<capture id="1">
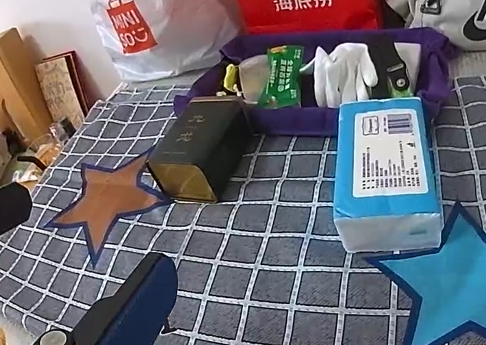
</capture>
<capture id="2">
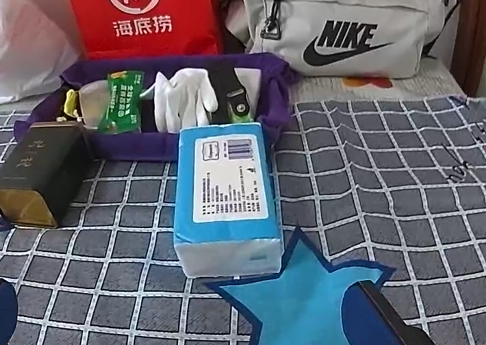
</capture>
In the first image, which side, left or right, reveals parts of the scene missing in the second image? left
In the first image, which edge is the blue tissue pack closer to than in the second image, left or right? right
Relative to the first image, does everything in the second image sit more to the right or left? left
